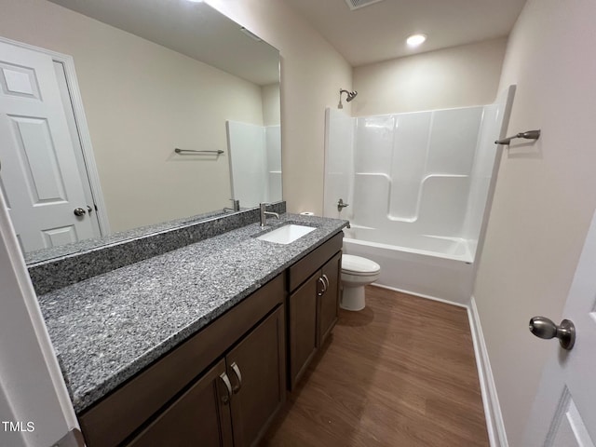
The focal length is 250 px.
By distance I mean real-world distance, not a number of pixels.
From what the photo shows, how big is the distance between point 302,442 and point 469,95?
3200 millimetres

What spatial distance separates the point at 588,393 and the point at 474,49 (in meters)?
3.02

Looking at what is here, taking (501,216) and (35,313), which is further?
(501,216)

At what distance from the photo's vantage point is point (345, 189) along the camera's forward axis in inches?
122

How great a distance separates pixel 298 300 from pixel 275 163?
3.47 ft

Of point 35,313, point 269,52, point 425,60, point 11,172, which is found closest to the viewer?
point 35,313

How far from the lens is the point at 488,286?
5.65 feet

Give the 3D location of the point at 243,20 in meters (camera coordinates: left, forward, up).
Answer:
(0.32, 1.45, 1.19)

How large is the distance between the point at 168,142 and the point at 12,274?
1041mm

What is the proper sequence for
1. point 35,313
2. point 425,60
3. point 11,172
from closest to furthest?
point 35,313 < point 11,172 < point 425,60

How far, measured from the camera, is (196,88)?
1269mm

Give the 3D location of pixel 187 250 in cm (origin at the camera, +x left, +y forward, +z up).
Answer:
(54, 122, -13)

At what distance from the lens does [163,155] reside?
116cm

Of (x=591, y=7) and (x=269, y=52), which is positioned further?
(x=269, y=52)

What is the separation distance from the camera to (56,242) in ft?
2.92

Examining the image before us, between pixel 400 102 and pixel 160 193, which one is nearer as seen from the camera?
pixel 160 193

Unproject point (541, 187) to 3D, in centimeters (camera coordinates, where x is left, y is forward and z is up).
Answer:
(-103, 105, 15)

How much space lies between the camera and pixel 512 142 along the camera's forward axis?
1590mm

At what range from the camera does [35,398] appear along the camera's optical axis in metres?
0.30

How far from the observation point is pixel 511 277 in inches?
50.4

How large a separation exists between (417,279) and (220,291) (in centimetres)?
213

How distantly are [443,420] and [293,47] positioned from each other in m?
2.54

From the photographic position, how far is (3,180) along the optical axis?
734 millimetres
